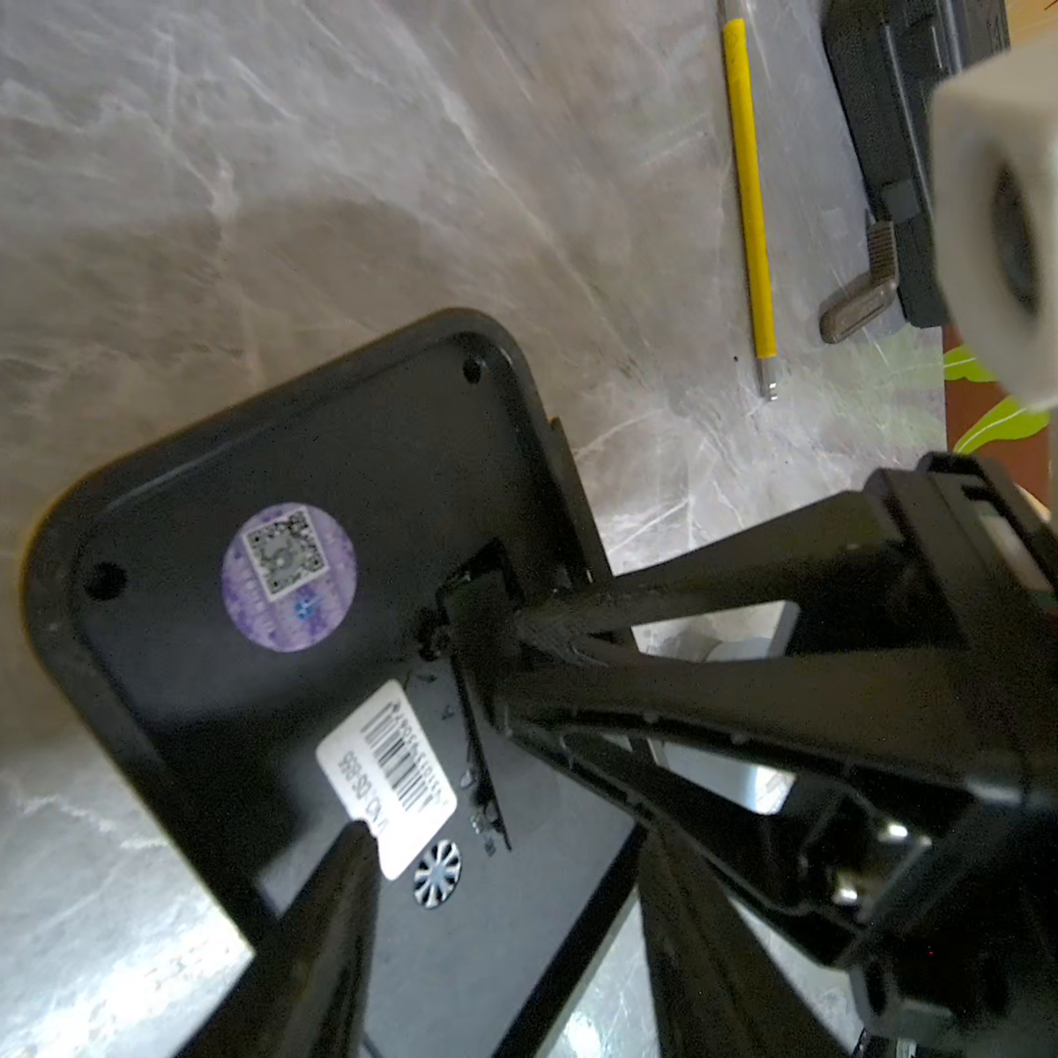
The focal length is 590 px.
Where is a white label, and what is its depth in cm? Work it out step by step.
Pixel: (379, 762)
Opposite edges: (345, 807), (435, 754)
Apparent size = √((435 − 345)² + (807 − 754)²) = 104 px
Physical size ≈ 1.9 cm
Depth = focal length × physical size ÷ apparent size = 590 × 1.9 ÷ 104 = 10.8 cm
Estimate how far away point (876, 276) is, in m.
0.406
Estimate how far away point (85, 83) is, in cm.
11.0
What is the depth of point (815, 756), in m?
0.090
